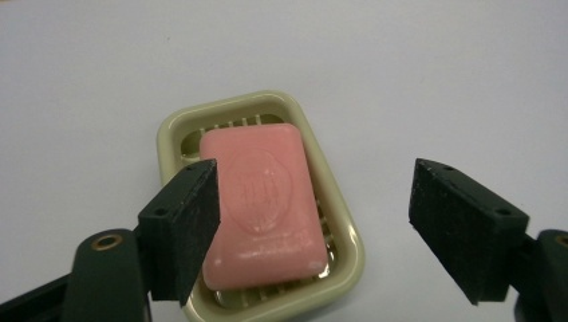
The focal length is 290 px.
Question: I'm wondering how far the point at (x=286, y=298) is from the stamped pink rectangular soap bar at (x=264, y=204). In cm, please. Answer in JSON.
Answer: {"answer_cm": 4.1}

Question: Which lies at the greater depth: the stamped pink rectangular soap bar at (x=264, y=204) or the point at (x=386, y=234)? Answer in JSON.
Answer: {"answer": "point at (x=386, y=234)"}

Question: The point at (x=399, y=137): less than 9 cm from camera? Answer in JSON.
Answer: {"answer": false}

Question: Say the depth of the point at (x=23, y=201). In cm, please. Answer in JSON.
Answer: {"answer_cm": 17.2}

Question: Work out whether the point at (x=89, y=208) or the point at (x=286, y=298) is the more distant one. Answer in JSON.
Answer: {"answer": "point at (x=89, y=208)"}

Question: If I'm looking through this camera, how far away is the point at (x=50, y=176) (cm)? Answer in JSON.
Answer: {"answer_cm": 18.1}

